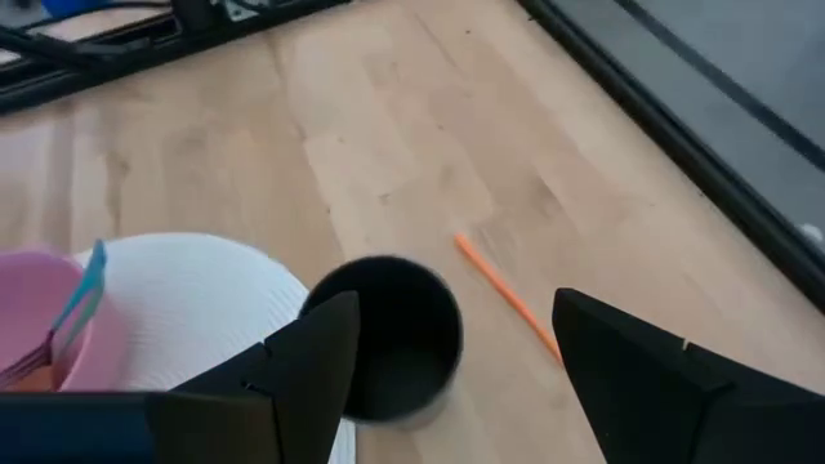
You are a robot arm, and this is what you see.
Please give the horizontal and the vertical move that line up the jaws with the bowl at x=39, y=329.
left by 30.3 centimetres, down by 12.7 centimetres
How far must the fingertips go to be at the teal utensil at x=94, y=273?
approximately 26.2 centimetres
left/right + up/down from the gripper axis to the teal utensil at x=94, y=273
left by 21.3 centimetres, down by 6.0 centimetres
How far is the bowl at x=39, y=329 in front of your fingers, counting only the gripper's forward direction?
approximately 17.9 centimetres
